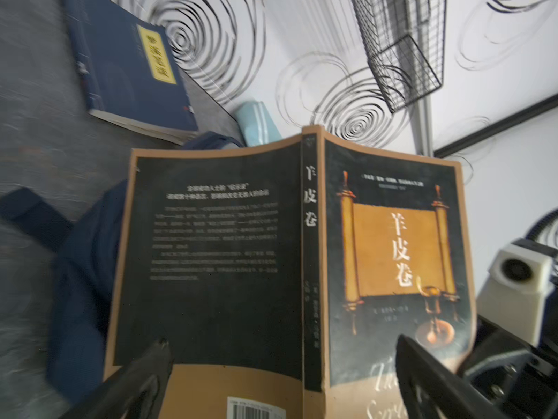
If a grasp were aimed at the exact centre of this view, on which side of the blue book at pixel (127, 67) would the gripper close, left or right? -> right
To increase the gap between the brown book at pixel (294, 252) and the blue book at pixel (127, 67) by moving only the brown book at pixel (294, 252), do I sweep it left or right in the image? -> right
